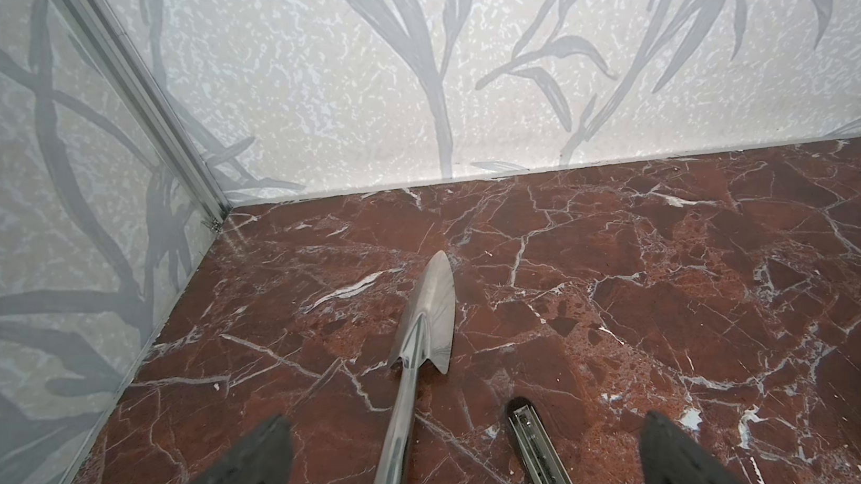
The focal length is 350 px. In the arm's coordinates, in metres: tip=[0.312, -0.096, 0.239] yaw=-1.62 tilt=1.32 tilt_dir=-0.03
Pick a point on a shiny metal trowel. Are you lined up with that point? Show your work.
Shiny metal trowel: pixel (433, 310)
Where the gripper would land if lowered straight down: below the image
Gap right in the image ≈ -0.041 m
Gap up in the image ≈ 0.198 m
Image right, in the arm's axes = (cos(yaw), sin(yaw)) = (cos(-1.62), sin(-1.62)) = (-0.049, -0.999)
Image up, in the arm's axes = (-sin(yaw), cos(yaw)) = (0.999, -0.049)
Move = gap right · image right + gap up · image up = -0.041 · (-0.049, -0.999) + 0.198 · (0.999, -0.049) = (0.200, 0.031) m
New position = tip + move = (0.312, -0.096) + (0.200, 0.031) = (0.512, -0.065) m
Distance to move = √(0.200² + 0.031²) = 0.202 m
Lined up (within 0.02 m)? 0.202 ≥ 0.02, so no
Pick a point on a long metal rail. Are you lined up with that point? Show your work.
Long metal rail: pixel (551, 468)
Where the gripper would land if lowered straight down: below the image
Gap right in the image ≈ 0.058 m
Gap up in the image ≈ 0.054 m
Image right, in the arm's axes = (cos(yaw), sin(yaw)) = (cos(-1.62), sin(-1.62)) = (-0.049, -0.999)
Image up, in the arm's axes = (-sin(yaw), cos(yaw)) = (0.999, -0.049)
Move = gap right · image right + gap up · image up = 0.058 · (-0.049, -0.999) + 0.054 · (0.999, -0.049) = (0.051, -0.061) m
New position = tip + move = (0.312, -0.096) + (0.051, -0.061) = (0.363, -0.157) m
Distance to move = √(0.051² + (-0.061)²) = 0.080 m
Lined up (within 0.02 m)? 0.080 ≥ 0.02, so no
